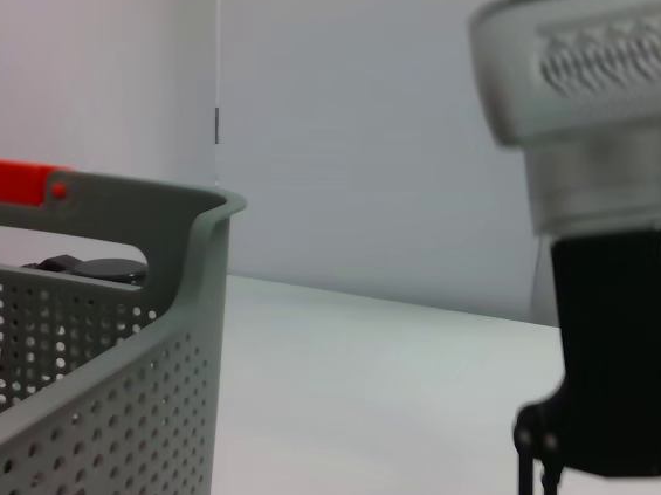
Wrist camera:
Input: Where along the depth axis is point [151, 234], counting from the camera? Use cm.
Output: 38.5cm
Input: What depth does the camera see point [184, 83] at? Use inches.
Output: 31.0in
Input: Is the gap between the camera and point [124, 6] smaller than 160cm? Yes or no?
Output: yes
